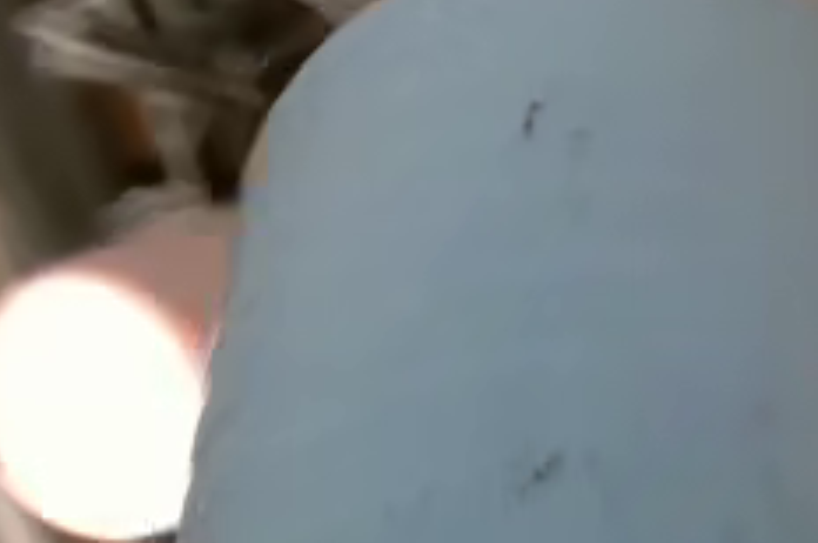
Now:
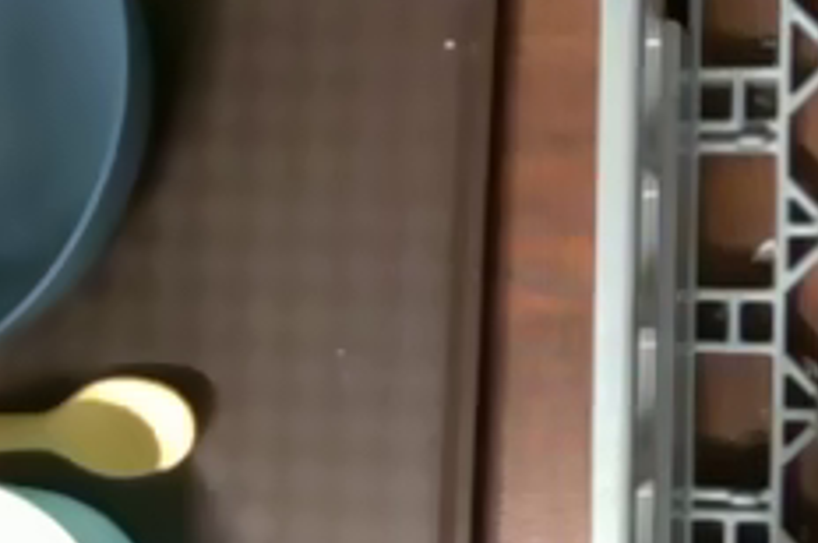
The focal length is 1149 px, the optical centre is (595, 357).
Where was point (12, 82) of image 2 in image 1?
out of view
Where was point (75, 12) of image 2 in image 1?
out of view
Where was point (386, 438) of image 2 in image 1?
out of view
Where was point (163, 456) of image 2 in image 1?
out of view
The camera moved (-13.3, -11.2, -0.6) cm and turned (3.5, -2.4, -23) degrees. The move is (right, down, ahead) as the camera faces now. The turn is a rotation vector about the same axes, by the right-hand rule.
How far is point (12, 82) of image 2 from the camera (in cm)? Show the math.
Same point in image 1: out of view, so can't triangulate
Estimated depth ~ 39.9 cm
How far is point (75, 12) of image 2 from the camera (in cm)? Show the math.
Same point in image 1: out of view, so can't triangulate
Estimated depth ~ 39.3 cm
